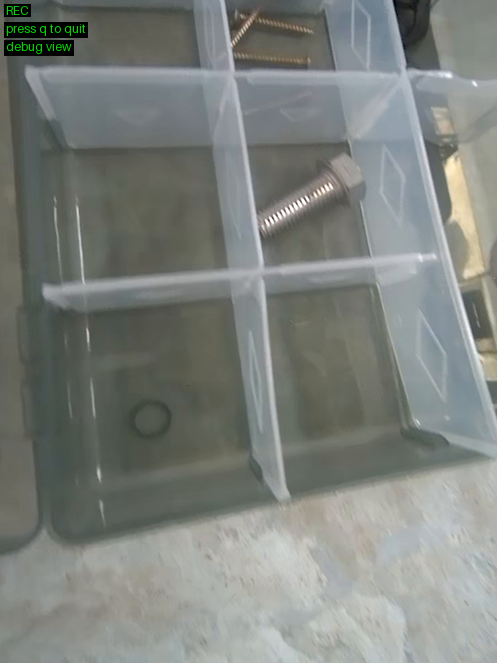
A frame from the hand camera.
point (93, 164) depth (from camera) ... 198 mm
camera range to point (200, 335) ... 202 mm
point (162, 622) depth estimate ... 197 mm
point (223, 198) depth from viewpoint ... 195 mm
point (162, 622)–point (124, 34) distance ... 255 mm
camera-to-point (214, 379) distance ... 202 mm
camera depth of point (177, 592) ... 198 mm
